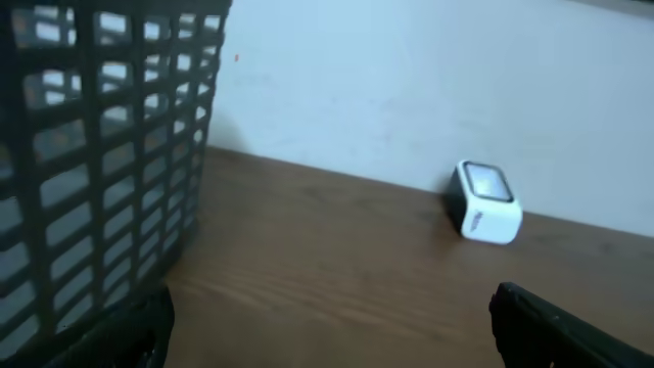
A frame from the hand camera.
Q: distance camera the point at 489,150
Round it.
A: 59 centimetres
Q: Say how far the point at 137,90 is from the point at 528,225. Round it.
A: 64 centimetres
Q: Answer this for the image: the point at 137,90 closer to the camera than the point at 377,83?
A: yes
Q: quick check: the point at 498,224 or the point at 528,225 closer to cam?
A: the point at 498,224
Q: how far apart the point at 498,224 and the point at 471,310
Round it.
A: 16 centimetres
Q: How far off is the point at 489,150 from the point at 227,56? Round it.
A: 49 centimetres
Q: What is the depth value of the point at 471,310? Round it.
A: 37 centimetres
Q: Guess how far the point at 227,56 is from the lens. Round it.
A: 55 centimetres
